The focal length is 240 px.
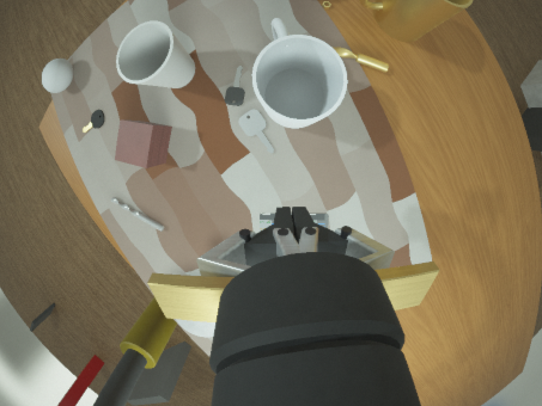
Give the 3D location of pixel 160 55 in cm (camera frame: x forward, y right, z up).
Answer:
(22.0, -13.1, 17.5)

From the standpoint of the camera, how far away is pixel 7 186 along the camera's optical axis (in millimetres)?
1213

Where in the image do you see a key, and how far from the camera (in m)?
(255, 127), 0.259 m

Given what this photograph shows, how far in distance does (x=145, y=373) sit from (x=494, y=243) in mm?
2126

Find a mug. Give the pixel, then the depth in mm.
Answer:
(298, 78), 241 mm

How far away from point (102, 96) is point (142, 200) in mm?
170

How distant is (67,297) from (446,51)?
8.819 ft

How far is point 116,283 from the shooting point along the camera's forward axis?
52.69 inches

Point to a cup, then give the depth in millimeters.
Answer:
[150,56], 208 millimeters

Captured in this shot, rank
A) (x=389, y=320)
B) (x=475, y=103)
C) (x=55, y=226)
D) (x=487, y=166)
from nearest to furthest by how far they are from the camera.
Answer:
(x=389, y=320)
(x=475, y=103)
(x=487, y=166)
(x=55, y=226)

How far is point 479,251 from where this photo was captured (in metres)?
0.294

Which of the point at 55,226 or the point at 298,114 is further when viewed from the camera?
the point at 55,226

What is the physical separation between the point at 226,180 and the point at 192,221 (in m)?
0.074

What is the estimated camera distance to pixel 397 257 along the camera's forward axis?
299 mm

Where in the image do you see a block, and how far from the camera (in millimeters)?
[142, 143], 226 millimeters

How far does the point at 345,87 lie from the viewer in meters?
0.162

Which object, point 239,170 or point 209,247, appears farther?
point 209,247

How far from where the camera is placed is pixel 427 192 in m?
0.274

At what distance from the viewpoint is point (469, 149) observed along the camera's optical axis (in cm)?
25.2

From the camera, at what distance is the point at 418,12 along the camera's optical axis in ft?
0.489

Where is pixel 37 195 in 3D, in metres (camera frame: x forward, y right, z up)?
(1.203, -1.833, 0.048)
